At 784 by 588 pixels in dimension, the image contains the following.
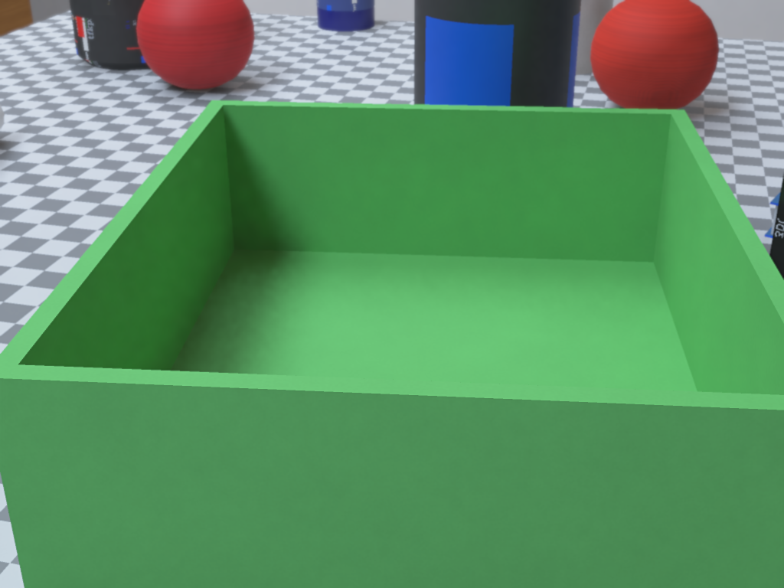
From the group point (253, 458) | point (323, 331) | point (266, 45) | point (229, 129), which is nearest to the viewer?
point (253, 458)

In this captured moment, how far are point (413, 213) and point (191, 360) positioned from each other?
110 mm

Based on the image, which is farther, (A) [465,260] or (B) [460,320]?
(A) [465,260]

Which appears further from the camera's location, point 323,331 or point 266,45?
point 266,45

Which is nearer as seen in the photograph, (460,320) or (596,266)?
(460,320)

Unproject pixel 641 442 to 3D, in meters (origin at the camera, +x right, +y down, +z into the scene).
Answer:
(0.049, 0.030, 0.207)

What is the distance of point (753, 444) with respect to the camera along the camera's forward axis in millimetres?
205

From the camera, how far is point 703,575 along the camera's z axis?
221 mm

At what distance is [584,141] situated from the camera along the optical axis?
382 mm

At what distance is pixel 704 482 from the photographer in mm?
210

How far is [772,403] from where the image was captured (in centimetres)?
20.4

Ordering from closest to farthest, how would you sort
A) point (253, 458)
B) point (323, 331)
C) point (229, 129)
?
point (253, 458) → point (323, 331) → point (229, 129)

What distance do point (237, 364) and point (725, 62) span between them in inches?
18.81

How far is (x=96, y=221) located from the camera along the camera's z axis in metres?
0.447

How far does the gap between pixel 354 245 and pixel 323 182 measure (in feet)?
0.092

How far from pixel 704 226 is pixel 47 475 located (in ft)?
0.656

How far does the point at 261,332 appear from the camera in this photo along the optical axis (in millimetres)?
352

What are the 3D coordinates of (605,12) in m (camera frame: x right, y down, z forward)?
(0.134, -0.176, 0.655)

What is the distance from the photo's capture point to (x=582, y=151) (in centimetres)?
38.4

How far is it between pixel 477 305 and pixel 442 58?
0.108m

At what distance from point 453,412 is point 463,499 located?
0.070ft

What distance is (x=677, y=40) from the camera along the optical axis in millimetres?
544

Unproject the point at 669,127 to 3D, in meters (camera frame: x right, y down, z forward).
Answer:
(0.100, -0.060, 0.377)
